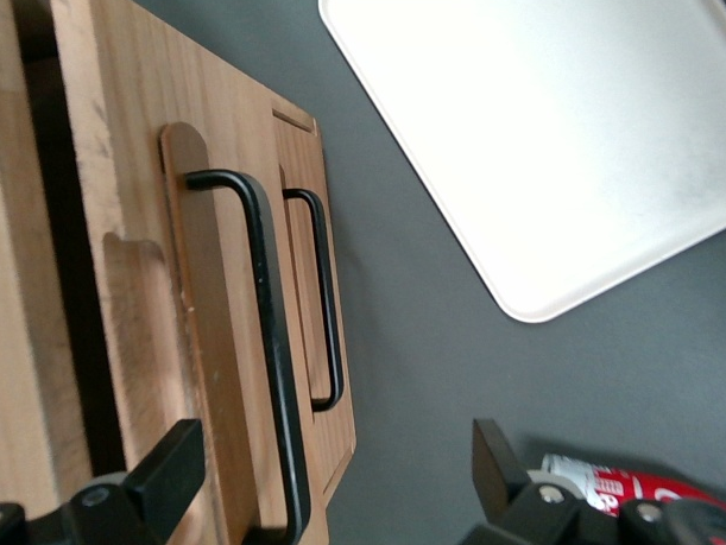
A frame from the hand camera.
1. What depth does the camera see the spot at pixel (277, 349) at?
19.3cm
2. Please report how much more distance separates the camera from the spot at pixel (704, 166) than from the black handle at (269, 341).
19.6cm
3. Tell me which of the spot at pixel (481, 348) and the spot at pixel (226, 496) sits nearer to the lens.
the spot at pixel (226, 496)
4. Give the depth of the spot at pixel (523, 374) relative to the camera.
44.7cm
